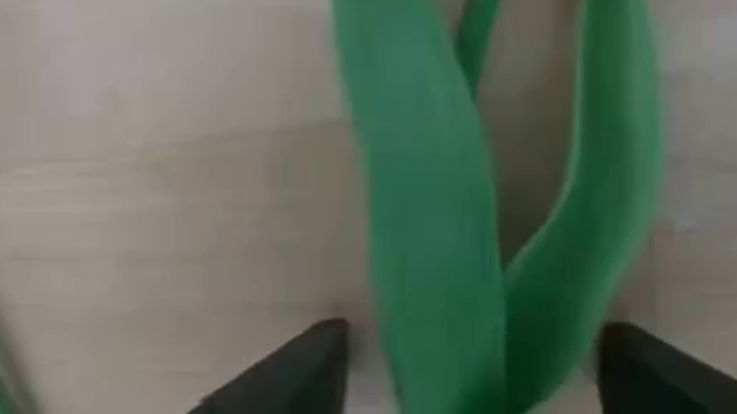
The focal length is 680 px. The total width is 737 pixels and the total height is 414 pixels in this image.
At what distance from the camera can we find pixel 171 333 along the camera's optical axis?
10.9cm

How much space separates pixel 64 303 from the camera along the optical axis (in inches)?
4.33

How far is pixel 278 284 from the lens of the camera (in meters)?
0.10

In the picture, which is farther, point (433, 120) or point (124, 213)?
point (124, 213)

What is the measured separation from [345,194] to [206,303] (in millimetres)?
28

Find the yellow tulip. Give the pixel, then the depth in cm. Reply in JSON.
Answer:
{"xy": [465, 246], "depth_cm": 8.7}

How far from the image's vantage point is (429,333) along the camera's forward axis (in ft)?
0.29

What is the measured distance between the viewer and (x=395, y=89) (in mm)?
85

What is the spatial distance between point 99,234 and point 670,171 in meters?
0.09

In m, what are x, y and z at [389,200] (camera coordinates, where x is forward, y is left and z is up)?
(0.087, -0.003, 0.001)

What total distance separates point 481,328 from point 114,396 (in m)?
0.06

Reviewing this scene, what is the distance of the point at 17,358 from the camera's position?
114 millimetres

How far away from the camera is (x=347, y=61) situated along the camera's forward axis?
88mm

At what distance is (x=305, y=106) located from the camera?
9.7cm

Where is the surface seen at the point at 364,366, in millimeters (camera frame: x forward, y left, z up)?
(106, 1, -25)
